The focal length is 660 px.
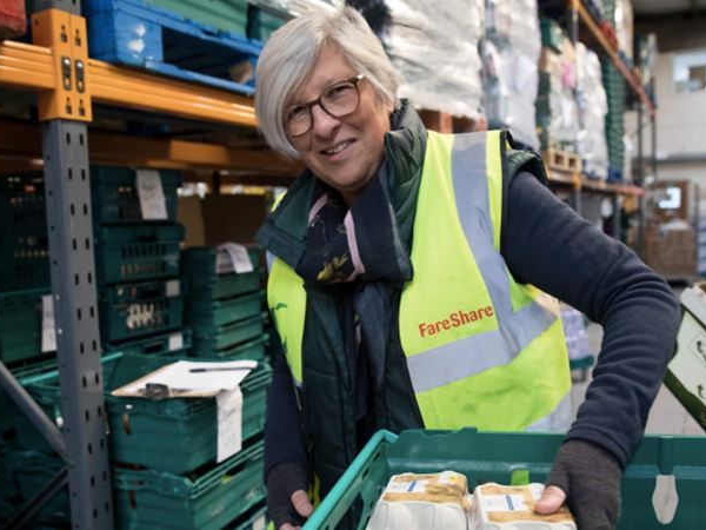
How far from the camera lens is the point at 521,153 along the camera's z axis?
1333 mm

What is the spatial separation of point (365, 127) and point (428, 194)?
0.20 meters

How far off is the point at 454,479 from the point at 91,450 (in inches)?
54.4

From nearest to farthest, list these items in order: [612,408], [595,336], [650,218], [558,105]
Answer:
[612,408] → [558,105] → [595,336] → [650,218]

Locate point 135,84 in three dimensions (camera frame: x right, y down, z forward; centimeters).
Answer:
(-66, -55, 197)

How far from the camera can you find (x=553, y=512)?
793 mm

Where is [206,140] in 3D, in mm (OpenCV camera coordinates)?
(-898, -761, 3989)

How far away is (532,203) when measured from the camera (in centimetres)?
125

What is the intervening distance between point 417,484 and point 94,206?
2173 millimetres

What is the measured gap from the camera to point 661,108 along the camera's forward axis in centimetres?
1612

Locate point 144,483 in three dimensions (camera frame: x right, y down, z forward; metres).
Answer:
(-0.64, 0.67, 1.99)

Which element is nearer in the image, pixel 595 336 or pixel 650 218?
pixel 595 336

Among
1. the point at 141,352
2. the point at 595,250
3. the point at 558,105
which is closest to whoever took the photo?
the point at 595,250

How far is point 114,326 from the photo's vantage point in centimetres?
273

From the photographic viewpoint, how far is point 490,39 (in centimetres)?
415

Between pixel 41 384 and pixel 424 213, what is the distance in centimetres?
146

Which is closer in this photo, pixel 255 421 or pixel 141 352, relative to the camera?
pixel 255 421

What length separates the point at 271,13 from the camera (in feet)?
8.26

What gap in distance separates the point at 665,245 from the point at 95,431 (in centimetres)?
1230

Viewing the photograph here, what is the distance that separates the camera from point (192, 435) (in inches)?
78.2

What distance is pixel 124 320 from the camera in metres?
2.76

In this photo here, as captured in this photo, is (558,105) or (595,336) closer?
(558,105)

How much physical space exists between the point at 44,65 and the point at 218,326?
1.74 metres
